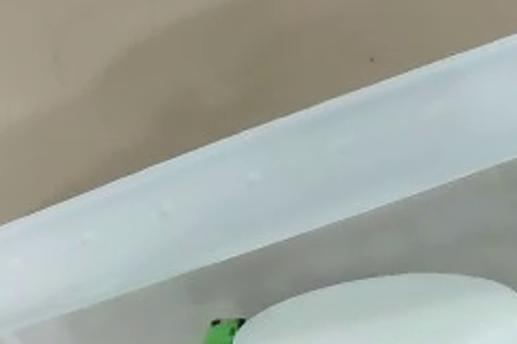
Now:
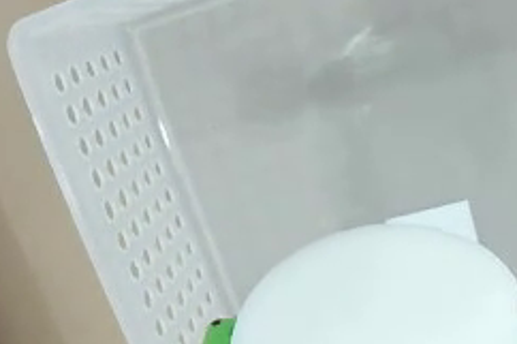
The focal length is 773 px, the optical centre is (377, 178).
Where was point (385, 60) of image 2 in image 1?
hidden
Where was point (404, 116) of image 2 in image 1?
out of view
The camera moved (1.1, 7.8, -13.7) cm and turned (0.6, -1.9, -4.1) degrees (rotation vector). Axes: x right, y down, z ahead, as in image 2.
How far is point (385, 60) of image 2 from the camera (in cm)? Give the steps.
Match in image 1: hidden, so can't triangulate
Depth by eye ≈ 30.1 cm
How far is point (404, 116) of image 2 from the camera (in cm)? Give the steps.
Match in image 1: out of view, so can't triangulate
Depth by eye ≈ 30.8 cm
